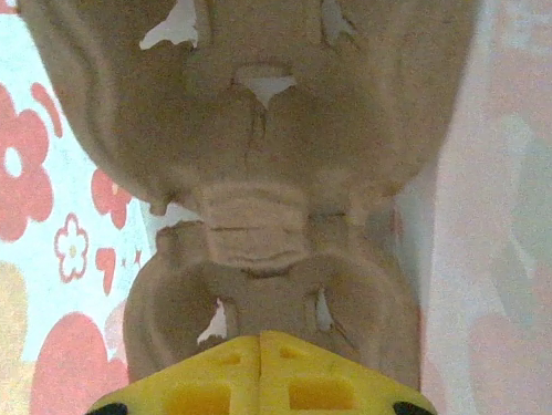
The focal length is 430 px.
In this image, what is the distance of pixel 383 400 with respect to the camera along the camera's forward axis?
0.065 m

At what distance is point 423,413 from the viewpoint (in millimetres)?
62

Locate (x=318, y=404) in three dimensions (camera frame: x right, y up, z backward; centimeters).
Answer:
(0.7, -3.3, -7.4)

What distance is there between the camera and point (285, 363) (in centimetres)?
7.7

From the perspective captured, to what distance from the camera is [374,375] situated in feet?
0.238

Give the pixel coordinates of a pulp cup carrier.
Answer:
(253, 114)

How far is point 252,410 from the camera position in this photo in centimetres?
6.2

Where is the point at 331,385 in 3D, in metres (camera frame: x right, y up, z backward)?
(0.009, -0.029, -0.073)

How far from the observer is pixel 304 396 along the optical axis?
0.073m

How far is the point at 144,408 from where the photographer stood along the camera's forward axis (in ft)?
0.205

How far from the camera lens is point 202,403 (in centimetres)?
7.2
